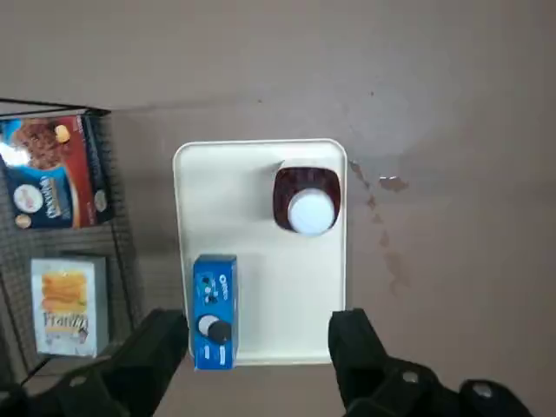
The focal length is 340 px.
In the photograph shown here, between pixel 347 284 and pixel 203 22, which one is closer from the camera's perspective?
pixel 203 22

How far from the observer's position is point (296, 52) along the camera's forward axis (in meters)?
0.497

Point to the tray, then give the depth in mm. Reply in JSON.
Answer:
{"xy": [261, 190], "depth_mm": 536}

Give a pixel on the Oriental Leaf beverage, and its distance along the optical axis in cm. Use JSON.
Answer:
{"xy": [305, 200], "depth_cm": 28.7}

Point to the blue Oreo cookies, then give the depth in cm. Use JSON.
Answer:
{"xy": [213, 310], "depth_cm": 51.2}

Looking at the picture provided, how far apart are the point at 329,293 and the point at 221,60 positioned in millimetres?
408

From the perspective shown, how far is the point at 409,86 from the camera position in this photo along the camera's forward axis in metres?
0.506

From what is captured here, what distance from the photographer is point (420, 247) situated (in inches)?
21.85

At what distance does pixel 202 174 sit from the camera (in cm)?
53.1

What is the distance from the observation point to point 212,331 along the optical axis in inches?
20.30

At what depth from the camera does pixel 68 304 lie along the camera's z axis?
0.519m

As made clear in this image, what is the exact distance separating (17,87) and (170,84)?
0.232 m

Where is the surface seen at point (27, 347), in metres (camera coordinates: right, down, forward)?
(-0.439, 0.234, 0.577)

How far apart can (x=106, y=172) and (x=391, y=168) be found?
445 mm

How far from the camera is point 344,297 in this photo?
0.571 metres

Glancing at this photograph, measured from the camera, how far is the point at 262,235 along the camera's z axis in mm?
551

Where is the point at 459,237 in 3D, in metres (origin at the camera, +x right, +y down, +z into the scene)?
(0.295, 0.042, 0.552)

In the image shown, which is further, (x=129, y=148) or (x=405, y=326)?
(x=405, y=326)

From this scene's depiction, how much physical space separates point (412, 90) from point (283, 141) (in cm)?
20.9

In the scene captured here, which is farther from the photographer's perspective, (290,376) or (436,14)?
(290,376)
